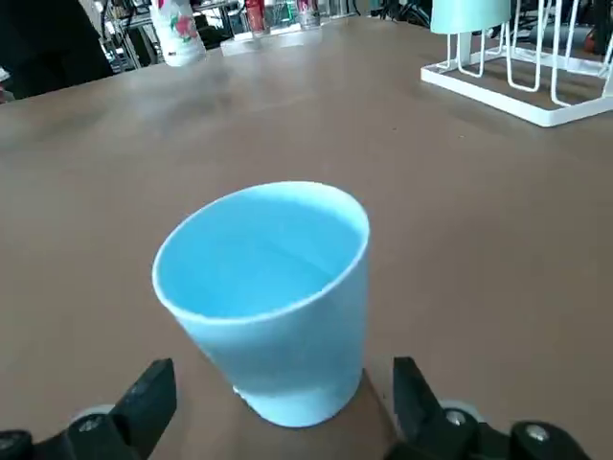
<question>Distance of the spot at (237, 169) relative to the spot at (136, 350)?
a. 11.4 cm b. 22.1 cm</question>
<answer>b.</answer>
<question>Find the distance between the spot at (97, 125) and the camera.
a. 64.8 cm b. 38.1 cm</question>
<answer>a.</answer>
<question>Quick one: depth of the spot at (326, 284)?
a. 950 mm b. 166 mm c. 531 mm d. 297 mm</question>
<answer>b.</answer>
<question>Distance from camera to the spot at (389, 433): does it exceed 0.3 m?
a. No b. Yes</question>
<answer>a.</answer>
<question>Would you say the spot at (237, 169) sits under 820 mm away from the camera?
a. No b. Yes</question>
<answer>b.</answer>
